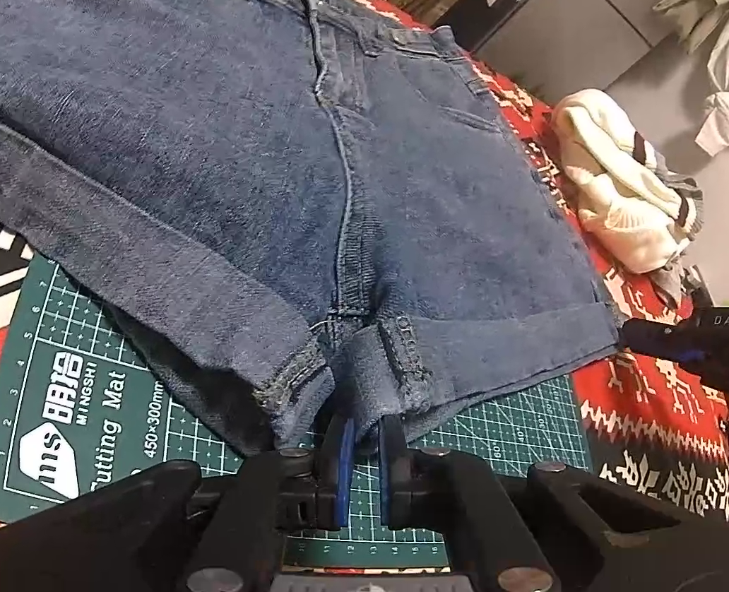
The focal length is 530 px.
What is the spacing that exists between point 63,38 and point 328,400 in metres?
0.205

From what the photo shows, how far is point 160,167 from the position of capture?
168 mm

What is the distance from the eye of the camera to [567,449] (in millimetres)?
276

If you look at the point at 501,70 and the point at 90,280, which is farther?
the point at 501,70

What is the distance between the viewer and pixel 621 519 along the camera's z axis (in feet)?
0.255

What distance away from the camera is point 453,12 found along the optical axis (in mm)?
1752

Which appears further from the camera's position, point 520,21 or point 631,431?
point 520,21

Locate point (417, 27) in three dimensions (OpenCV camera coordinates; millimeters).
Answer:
(54, -276, 489)

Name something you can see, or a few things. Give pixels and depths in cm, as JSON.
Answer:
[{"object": "green gridded cutting mat", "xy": [89, 420], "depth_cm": 14.6}]

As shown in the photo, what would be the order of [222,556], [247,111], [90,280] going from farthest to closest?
[247,111] → [90,280] → [222,556]

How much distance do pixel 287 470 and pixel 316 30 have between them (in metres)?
0.307

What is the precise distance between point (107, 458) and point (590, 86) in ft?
6.822

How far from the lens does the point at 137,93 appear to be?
0.199 meters

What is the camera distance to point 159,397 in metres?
0.165

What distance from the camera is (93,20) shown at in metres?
0.215

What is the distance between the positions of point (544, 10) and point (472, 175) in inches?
63.02

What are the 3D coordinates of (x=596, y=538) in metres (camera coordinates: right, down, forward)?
(0.034, 0.036, 0.066)

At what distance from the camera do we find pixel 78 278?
0.527 ft
